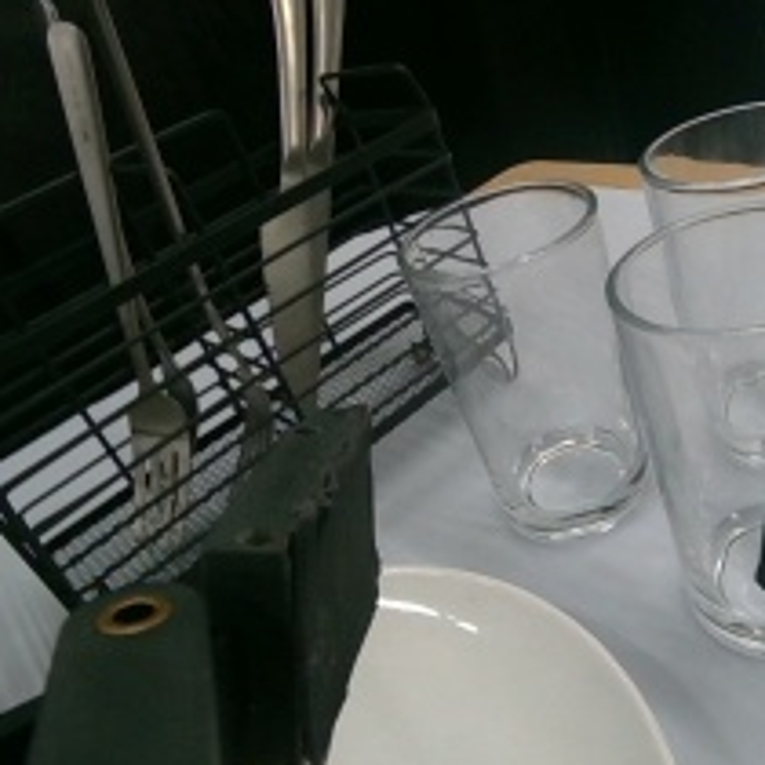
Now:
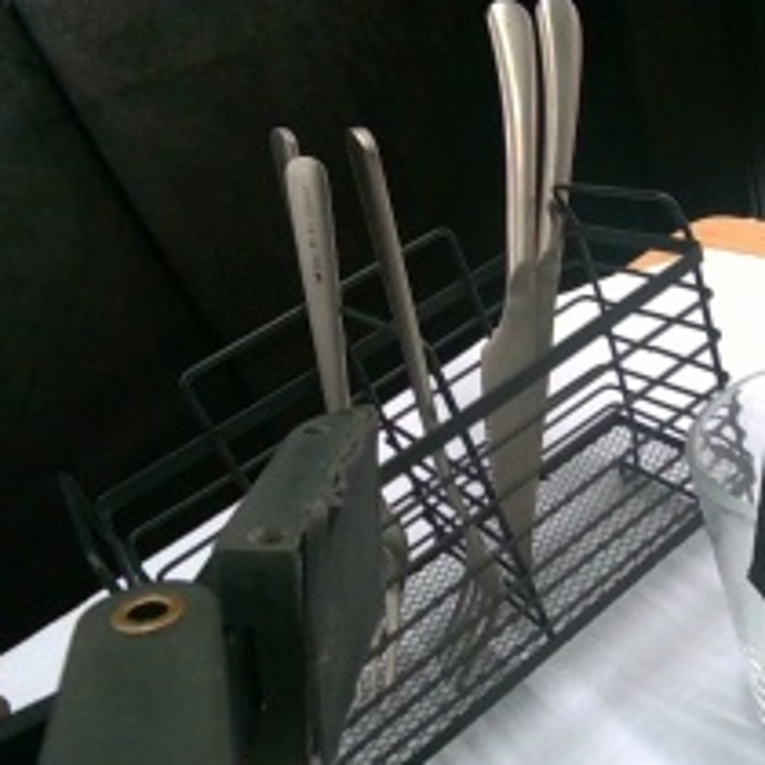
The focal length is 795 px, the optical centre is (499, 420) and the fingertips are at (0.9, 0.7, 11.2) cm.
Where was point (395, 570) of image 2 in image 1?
[183, 421]
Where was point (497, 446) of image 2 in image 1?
[276, 311]
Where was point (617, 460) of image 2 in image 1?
[390, 327]
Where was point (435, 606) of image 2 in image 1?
[218, 457]
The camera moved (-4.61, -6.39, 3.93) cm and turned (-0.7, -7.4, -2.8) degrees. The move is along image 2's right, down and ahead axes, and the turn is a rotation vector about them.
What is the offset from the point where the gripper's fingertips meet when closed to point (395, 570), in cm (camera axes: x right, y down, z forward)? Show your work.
Same point in image 1: (183, 421)
Lens distortion: small
Corrected for the turn = (183, 421) rotated by (0.7, 7.4, 2.8) degrees = (297, 399)
Disparity in y = 399 − 570 = -171 px
Pixels from centre = 399 − 420 = -21 px
Depth = (focal length × move down − pixels from centre × move ahead) / disparity = (795 × (-6.39) − (-21) × 3.93) / (-171) = (-5080.05 − (-82.53)) / (-171) = -4997.52 / (-171) = 29.2 cm
Right of the camera = (x − centre x) × depth / focal length = (395 − 499) × 29.2 / 795 = -3.8 cm
Down from the camera = (y − centre y) × depth / focal length = (570 − 420) × 29.2 / 795 = 5.5 cm
Offset = (right, down, depth) − fingertips = (-3.8, 5.5, 29.2) − (0.9, 0.7, 11.2) = (-4.7, 4.8, 18.0) cm
Would closing now pinch that exact spot? no
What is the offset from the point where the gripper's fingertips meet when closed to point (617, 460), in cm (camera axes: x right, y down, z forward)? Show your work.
Same point in image 1: (390, 327)
Lens distortion: small
Corrected for the turn = (390, 327) rotated by (0.7, 7.4, 2.8) degrees = (498, 315)
Disparity in y = 315 − 460 = -145 px
Pixels from centre = 315 − 420 = -105 px
Depth = (focal length × move down − pixels from centre × move ahead) / disparity = (795 × (-6.39) − (-105) × 3.93) / (-145) = (-5080.05 − (-412.65)) / (-145) = -4667.4 / (-145) = 32.2 cm
Right of the camera = (x − centre x) × depth / focal length = (617 − 499) × 32.2 / 795 = 4.8 cm
Down from the camera = (y − centre y) × depth / focal length = (460 − 420) × 32.2 / 795 = 1.6 cm
Offset = (right, down, depth) − fingertips = (4.8, 1.6, 32.2) − (0.9, 0.7, 11.2) = (3.9, 0.9, 21.0) cm
Would closing now pinch that exact spot? no
